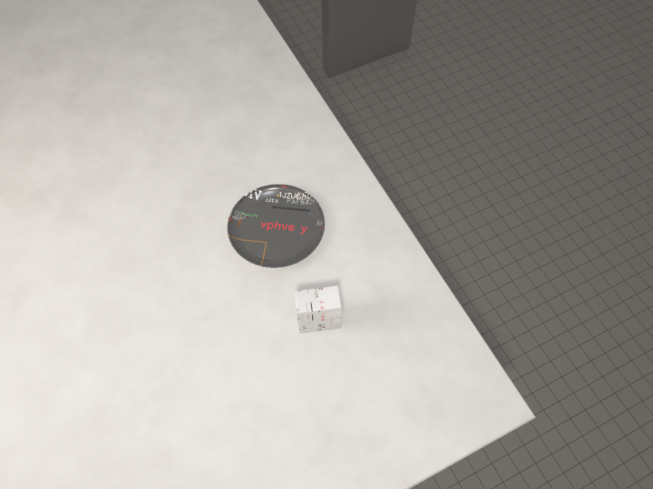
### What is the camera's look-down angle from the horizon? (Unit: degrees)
Roughly 61 deg.

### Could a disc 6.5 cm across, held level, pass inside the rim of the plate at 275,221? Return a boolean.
True

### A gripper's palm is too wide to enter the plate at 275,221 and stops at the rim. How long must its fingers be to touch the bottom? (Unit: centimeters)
Roughly 0.9 cm.

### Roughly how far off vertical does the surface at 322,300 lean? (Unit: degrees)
Roughly 90 deg.

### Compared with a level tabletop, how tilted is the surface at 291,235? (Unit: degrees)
Roughly 0 deg.

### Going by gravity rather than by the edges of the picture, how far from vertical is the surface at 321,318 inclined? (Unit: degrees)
Roughly 0 deg.

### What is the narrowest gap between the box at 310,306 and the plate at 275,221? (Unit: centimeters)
Roughly 6.8 cm.

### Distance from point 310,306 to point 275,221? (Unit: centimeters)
Roughly 19.2 cm.

